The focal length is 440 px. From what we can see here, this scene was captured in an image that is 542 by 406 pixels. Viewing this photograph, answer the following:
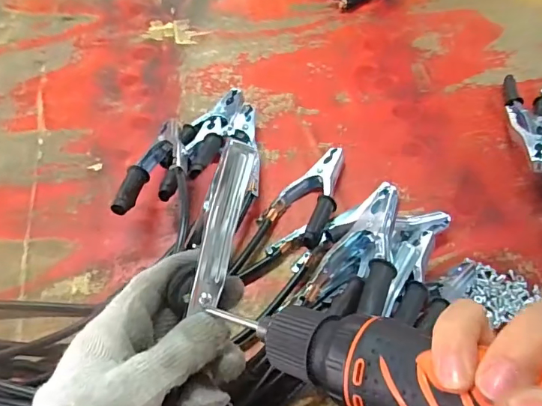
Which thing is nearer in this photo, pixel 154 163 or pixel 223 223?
pixel 223 223

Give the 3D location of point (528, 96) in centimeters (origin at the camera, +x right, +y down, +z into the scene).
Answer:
(35.7, -14.7, 57.4)

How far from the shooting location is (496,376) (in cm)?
12.7

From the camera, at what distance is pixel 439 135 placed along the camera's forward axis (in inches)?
21.99

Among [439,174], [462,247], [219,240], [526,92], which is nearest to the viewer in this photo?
[219,240]

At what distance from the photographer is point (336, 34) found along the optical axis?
2.219 ft

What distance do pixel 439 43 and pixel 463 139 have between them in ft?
0.65

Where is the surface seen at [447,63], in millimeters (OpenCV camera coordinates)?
(269, -211, 639)

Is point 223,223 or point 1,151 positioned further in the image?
point 1,151

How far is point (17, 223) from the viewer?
0.53 meters

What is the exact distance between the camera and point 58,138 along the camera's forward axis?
0.60 metres

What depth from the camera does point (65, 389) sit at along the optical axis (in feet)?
0.74

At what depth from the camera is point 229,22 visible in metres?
0.71

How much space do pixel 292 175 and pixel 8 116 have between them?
0.40 metres

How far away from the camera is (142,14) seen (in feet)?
2.41

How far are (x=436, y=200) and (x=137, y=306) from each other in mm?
372

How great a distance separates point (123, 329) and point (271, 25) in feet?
1.90

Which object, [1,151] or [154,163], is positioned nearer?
[154,163]

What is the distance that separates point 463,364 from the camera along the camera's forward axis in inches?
5.39

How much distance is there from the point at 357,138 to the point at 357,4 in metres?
0.28

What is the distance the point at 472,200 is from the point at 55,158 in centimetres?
51.9

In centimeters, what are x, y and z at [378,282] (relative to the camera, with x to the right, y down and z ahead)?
(8.3, 6.1, 33.1)

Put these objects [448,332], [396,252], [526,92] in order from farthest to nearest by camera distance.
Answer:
1. [526,92]
2. [396,252]
3. [448,332]
